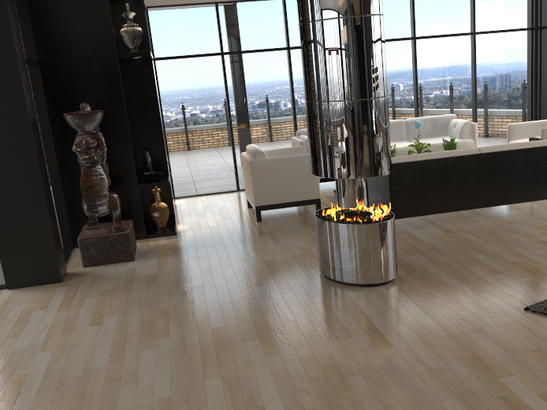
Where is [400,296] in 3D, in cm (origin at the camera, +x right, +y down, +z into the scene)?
(98, 71, 527)

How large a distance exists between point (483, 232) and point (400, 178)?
101 centimetres

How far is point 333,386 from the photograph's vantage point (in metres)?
3.88

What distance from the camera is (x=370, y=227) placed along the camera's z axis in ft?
17.9

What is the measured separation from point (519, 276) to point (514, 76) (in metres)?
6.67

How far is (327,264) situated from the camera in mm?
5820

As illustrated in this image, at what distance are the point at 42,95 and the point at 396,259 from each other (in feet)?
14.2

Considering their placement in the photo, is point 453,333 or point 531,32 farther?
point 531,32

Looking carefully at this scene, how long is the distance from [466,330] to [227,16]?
7219mm

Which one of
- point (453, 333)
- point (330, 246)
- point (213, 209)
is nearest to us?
point (453, 333)

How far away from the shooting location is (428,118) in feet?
35.5

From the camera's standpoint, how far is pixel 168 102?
10.5m

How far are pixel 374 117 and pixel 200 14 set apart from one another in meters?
5.77

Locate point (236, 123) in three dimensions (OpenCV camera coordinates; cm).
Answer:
(-56, -122, 1074)

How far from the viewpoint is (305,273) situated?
6163mm

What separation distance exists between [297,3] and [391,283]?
233 centimetres

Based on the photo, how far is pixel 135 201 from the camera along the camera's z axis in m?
8.09

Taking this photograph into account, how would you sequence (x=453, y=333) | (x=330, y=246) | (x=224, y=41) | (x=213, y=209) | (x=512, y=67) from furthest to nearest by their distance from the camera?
(x=512, y=67), (x=224, y=41), (x=213, y=209), (x=330, y=246), (x=453, y=333)

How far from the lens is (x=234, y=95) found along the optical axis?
10.7 metres

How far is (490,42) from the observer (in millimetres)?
11114

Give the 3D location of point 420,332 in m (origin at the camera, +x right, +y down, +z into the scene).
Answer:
(0.98, 0.85, 4.53)

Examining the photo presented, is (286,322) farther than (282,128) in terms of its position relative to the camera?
No

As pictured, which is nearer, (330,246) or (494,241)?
(330,246)
